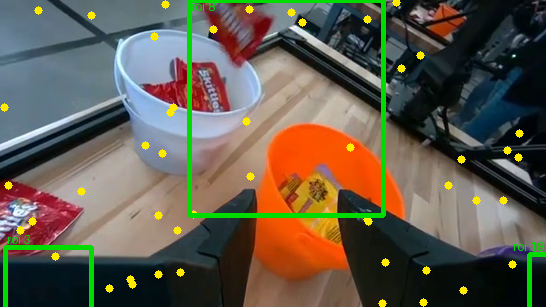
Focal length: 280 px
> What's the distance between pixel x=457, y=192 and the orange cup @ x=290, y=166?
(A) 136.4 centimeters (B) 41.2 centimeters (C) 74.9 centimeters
B
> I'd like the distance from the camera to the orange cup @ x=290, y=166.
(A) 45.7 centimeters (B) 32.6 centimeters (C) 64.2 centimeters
B
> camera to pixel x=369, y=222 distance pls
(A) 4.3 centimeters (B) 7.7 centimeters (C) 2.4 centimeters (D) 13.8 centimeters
B
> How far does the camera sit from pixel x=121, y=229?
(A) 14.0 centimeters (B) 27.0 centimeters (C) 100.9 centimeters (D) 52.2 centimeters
B
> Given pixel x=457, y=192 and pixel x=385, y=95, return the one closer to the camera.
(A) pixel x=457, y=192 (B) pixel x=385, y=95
A
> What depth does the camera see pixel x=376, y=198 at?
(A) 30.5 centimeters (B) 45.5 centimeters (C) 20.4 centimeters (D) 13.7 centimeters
A
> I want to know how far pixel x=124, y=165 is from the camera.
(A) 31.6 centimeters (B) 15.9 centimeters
A
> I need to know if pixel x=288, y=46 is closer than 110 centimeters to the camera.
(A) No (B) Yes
B
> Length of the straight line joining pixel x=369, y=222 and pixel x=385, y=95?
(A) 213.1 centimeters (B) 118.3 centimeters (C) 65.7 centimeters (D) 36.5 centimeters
C
